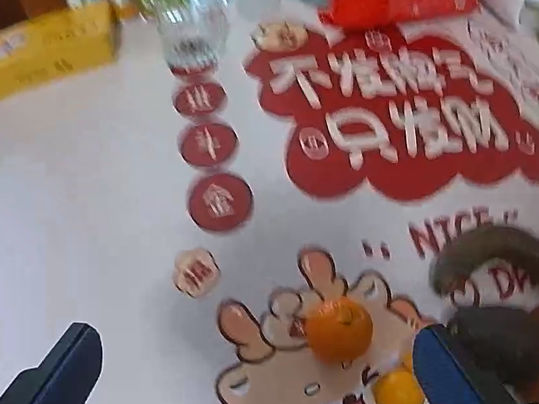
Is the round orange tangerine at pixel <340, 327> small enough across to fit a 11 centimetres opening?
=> yes
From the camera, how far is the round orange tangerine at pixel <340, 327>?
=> The round orange tangerine at pixel <340, 327> sits 24.3 centimetres from the camera.
